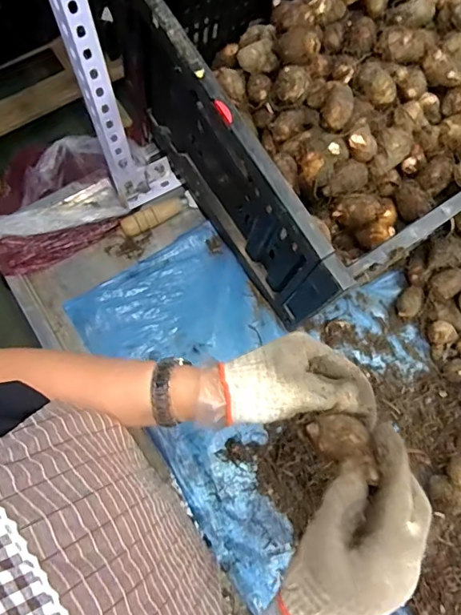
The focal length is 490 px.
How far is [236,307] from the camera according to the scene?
0.649 m

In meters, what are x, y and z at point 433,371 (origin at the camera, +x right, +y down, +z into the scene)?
(0.258, 0.082, 0.624)

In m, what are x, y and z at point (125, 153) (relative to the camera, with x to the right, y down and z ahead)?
(-0.135, -0.198, 0.631)

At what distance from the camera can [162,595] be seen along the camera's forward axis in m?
0.304

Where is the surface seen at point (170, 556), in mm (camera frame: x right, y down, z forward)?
(-42, 174, 343)

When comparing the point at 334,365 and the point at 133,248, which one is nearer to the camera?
the point at 334,365

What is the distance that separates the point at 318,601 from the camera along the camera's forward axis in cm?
32.3

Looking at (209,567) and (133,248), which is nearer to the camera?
(209,567)

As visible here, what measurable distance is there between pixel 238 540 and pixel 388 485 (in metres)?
0.292

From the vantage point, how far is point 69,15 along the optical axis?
0.436m

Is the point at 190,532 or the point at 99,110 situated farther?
the point at 99,110

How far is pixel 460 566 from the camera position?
1.766 feet

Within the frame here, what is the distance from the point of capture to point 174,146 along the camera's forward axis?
668 millimetres

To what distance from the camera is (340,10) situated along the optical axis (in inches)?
26.14

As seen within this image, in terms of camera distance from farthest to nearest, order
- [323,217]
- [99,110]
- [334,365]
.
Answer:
[323,217] → [99,110] → [334,365]

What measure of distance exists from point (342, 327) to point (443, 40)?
40.9 centimetres

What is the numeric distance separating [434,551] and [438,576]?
0.087ft

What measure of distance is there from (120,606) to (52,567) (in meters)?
0.048

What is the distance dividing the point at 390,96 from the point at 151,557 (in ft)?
1.912

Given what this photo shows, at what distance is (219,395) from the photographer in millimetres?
377

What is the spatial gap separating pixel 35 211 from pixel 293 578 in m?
0.545

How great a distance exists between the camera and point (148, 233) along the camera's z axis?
0.682 meters

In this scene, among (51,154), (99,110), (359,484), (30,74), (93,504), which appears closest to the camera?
(93,504)
